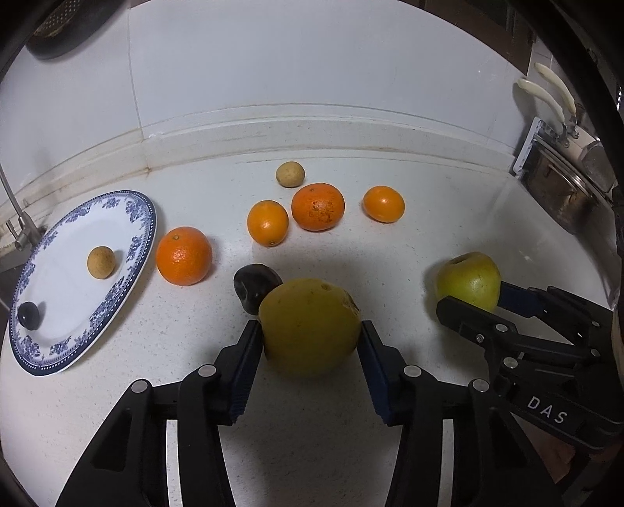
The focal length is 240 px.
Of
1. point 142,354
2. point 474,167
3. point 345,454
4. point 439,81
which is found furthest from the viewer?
point 474,167

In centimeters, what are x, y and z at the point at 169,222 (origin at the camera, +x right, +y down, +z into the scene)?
(-12.8, -3.8, 19.0)

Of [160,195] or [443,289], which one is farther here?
[160,195]

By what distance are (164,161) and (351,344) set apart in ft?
1.029

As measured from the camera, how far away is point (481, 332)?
9.3 centimetres

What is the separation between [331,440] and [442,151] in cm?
42.3

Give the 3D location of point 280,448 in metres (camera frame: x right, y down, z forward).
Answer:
(-0.014, 0.091, 0.093)

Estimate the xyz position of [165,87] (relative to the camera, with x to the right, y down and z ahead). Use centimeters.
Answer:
(-17.4, -21.4, 19.0)

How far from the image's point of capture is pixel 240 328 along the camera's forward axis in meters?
0.135

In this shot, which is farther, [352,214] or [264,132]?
[264,132]

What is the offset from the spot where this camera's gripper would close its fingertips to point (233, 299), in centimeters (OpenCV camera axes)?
(-4.9, -1.2, 1.7)

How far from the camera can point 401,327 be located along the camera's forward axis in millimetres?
142

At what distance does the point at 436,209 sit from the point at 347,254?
133 mm

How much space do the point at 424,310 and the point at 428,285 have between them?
23mm

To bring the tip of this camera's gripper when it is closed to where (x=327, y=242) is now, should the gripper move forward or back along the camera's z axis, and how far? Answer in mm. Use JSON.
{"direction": "forward", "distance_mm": 55}

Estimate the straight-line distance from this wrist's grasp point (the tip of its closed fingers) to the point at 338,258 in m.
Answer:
0.063

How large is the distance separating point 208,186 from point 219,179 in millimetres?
16

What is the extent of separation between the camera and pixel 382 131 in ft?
0.961

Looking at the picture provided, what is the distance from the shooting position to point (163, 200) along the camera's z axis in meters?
0.213

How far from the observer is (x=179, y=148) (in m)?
0.249

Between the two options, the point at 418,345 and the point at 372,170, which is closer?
the point at 418,345

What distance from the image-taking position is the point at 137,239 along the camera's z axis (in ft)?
0.528

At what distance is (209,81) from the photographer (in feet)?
0.674

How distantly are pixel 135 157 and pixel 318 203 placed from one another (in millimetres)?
267

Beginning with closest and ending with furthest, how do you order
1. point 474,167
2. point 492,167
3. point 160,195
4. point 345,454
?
1. point 345,454
2. point 160,195
3. point 474,167
4. point 492,167

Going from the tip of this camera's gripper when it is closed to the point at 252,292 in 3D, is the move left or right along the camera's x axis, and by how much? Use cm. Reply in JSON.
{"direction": "left", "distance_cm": 3.1}

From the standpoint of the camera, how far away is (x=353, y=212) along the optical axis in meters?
0.214
